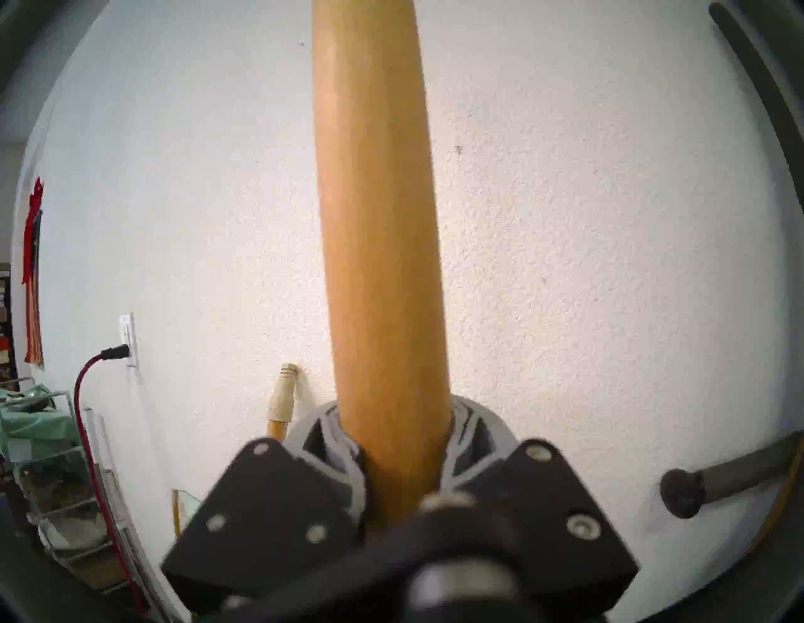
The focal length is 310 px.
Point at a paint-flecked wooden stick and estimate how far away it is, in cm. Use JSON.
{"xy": [372, 141], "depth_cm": 7.4}
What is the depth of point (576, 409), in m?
0.28
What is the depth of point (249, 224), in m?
0.42
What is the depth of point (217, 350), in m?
0.46
